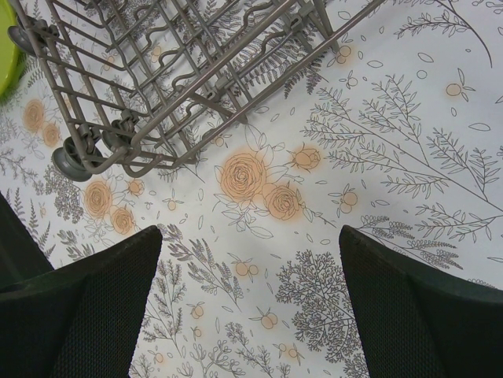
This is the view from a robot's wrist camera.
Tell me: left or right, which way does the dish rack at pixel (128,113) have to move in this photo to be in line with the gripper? right
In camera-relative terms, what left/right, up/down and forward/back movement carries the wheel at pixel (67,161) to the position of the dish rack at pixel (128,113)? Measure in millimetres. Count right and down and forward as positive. [+21, -46, +52]
